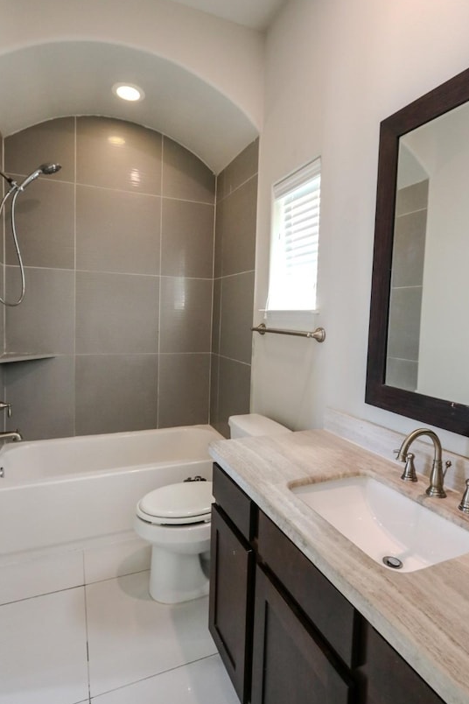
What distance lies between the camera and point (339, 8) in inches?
57.6

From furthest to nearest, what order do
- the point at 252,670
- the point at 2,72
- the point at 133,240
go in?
the point at 133,240, the point at 2,72, the point at 252,670

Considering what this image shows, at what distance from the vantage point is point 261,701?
104cm

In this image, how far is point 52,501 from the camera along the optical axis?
2030mm

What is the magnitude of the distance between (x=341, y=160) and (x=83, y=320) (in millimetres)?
1927

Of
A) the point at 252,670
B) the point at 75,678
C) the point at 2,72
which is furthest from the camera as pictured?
the point at 2,72

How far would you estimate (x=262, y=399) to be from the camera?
2.15 meters

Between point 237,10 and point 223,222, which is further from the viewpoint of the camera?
point 223,222

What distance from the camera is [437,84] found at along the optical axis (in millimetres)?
1061

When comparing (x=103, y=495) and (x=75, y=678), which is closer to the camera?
(x=75, y=678)

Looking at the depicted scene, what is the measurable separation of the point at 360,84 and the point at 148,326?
1965 millimetres

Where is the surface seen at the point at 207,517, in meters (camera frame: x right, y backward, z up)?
(-0.11, -1.67, -0.72)

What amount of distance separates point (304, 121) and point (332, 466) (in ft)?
5.05

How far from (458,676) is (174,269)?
263 cm

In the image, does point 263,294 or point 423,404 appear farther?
point 263,294

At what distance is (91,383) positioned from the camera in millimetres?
2662

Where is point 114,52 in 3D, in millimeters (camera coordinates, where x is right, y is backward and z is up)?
(-599, -1851, 1501)

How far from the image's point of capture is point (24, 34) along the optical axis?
168 centimetres

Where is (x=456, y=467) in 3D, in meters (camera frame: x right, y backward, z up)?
(0.60, -1.00, -0.31)

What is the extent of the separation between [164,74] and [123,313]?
1469 millimetres

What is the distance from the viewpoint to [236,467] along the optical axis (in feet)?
3.74

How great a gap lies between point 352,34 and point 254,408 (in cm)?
182

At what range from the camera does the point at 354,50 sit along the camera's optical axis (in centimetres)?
139
